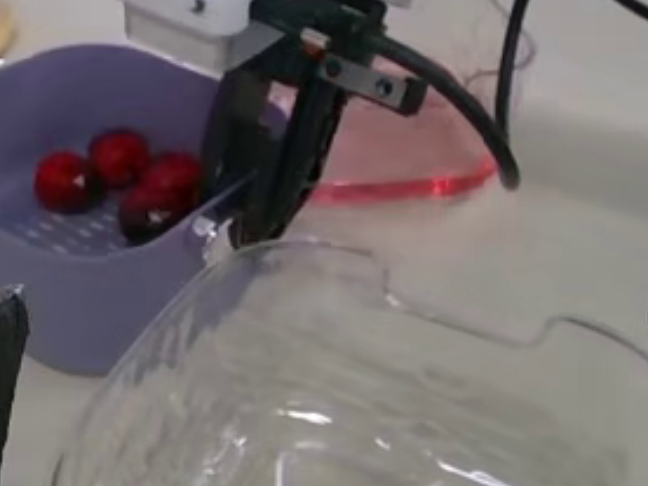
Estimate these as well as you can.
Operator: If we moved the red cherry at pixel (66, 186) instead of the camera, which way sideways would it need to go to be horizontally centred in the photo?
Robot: Right
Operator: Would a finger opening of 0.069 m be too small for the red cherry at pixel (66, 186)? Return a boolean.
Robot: False
